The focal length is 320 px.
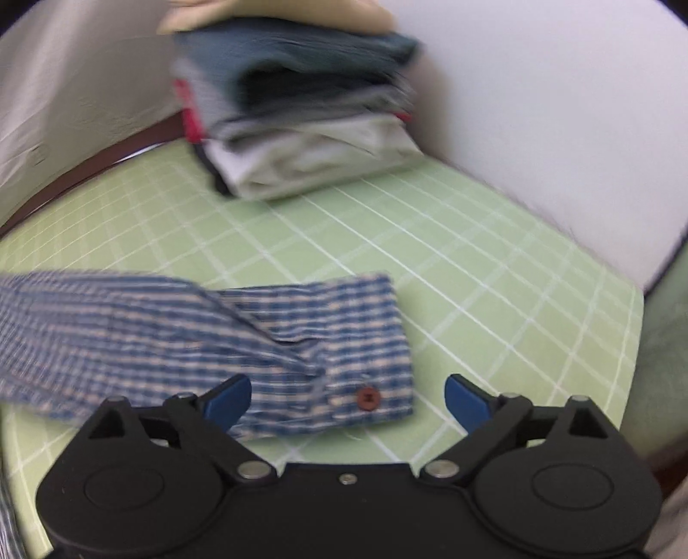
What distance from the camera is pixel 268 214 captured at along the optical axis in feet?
0.92

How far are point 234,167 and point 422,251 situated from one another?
0.17 meters

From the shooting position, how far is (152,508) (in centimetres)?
3.9

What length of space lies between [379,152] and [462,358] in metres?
0.21

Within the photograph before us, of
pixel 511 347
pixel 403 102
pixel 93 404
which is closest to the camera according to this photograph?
pixel 93 404

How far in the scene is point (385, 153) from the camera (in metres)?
0.31

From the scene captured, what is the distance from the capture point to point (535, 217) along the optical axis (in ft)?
1.03

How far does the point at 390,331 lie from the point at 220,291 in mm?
114

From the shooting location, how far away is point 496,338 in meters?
0.20

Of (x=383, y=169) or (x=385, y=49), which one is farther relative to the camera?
(x=383, y=169)

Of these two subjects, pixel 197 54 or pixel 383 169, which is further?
pixel 383 169

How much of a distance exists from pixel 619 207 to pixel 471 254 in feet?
0.62

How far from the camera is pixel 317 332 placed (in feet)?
0.59

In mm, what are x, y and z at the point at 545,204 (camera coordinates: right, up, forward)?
(221, 108, 307)

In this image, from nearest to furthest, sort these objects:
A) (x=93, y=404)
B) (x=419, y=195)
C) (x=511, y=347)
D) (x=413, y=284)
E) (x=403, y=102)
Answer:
1. (x=93, y=404)
2. (x=511, y=347)
3. (x=413, y=284)
4. (x=403, y=102)
5. (x=419, y=195)

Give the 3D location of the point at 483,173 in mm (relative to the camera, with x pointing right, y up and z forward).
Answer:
(163, 153, 351)

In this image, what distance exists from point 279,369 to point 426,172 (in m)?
0.30

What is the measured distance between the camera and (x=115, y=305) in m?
0.18

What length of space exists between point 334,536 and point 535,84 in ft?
1.28

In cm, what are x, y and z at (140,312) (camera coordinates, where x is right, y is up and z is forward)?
(-13.9, -0.9, 17.9)

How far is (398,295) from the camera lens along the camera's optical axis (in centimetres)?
22.3

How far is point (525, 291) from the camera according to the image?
0.23 meters

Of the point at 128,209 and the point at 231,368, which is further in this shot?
the point at 128,209
